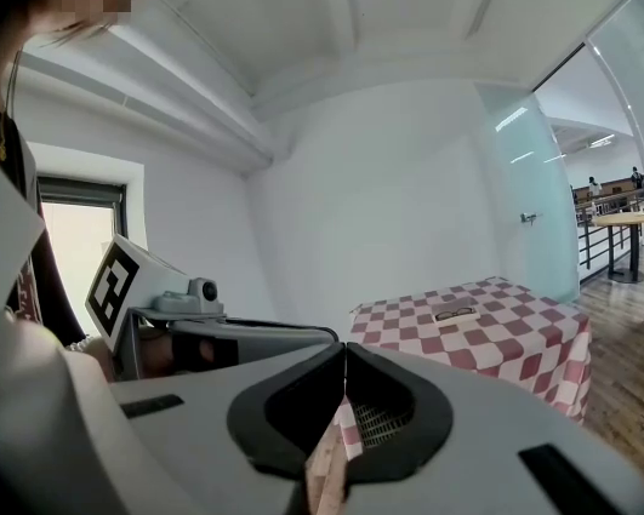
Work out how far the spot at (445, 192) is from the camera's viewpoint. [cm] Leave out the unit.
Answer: 125.6
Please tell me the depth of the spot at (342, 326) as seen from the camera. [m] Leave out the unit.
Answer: 1.618
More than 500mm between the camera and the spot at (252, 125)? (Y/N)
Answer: Y
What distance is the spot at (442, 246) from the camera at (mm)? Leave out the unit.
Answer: 1314
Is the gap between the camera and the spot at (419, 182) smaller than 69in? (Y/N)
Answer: Y
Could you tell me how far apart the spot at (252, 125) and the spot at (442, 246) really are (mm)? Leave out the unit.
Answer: 1715
